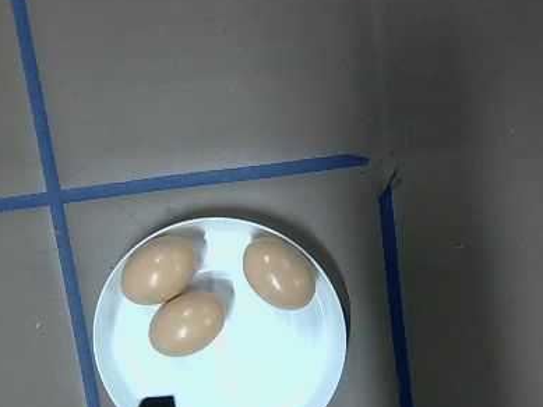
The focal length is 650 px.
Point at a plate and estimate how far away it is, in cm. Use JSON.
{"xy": [258, 385], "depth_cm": 48.8}
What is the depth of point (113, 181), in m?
0.467
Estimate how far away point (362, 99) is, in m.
0.455
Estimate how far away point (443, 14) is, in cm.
44.5
